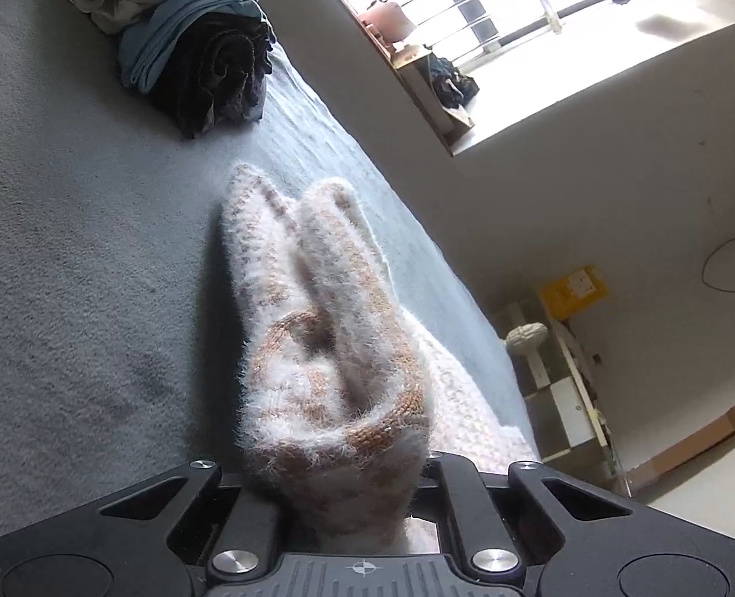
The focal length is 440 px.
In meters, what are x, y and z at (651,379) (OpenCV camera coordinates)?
(1.319, 0.350, 1.707)

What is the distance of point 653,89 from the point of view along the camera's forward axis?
1.313 m

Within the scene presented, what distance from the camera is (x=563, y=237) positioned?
1733 millimetres

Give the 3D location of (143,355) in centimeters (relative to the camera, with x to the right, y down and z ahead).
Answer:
(-10.2, 2.5, 18.2)

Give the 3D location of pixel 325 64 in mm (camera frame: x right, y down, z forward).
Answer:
(-132, -756, 1268)

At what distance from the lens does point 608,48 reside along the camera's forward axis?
142.6 centimetres

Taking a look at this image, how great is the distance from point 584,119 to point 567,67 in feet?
0.936

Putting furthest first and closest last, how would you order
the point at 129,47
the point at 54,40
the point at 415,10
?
the point at 415,10
the point at 129,47
the point at 54,40

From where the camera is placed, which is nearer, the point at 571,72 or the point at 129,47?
the point at 129,47

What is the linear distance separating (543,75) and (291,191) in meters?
1.618

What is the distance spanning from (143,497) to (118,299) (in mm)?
134

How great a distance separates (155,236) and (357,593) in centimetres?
22.3

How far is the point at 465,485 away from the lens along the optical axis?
0.277ft

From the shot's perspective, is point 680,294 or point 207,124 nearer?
point 207,124

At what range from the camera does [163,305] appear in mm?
208

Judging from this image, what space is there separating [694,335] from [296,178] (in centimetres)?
208.3

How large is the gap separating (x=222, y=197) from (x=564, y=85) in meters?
1.594

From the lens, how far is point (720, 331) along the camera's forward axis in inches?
63.69

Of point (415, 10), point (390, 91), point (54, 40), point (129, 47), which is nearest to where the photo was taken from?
point (54, 40)

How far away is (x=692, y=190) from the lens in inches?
63.31

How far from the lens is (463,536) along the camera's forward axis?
0.065 meters

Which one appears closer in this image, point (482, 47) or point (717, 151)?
point (717, 151)

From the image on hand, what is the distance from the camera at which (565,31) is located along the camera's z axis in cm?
172.6
